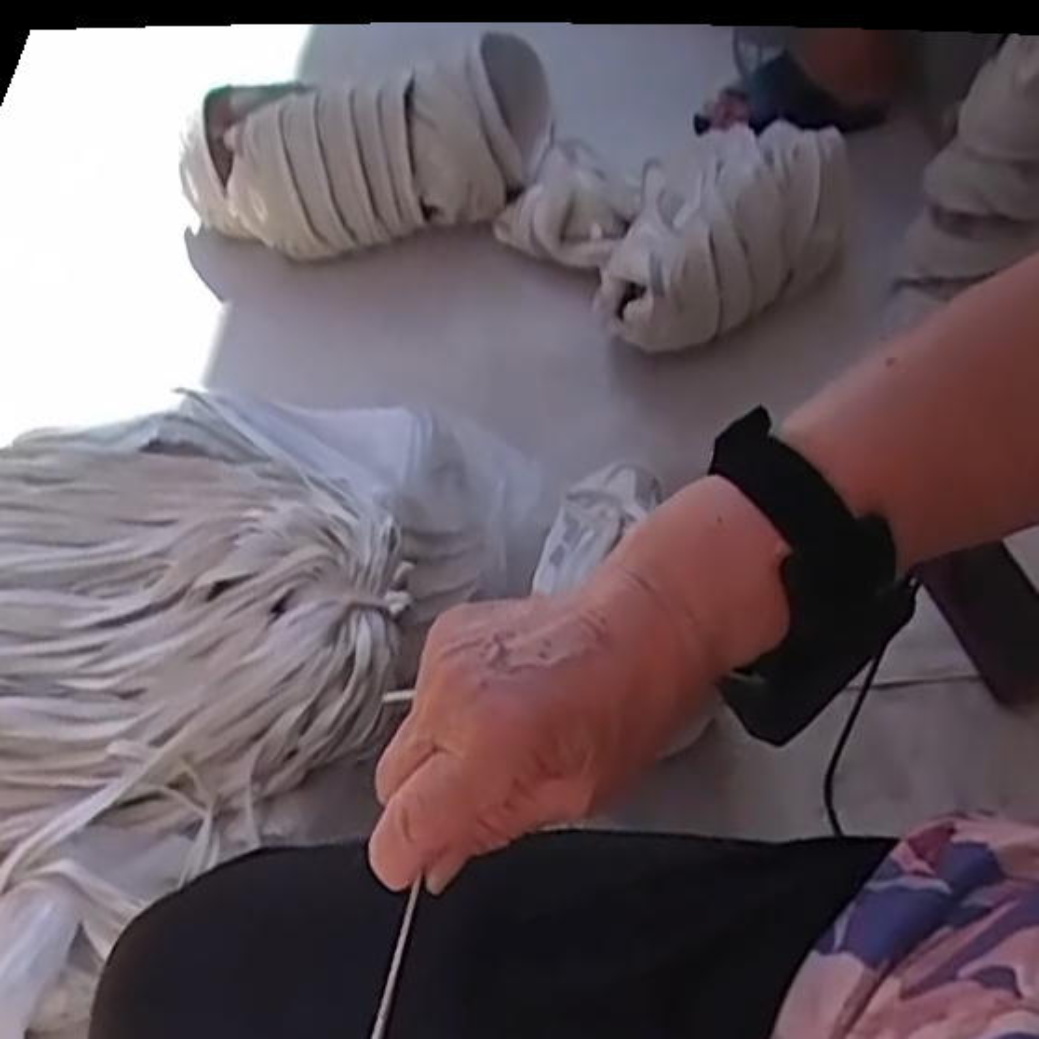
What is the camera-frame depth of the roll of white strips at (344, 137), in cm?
112.8
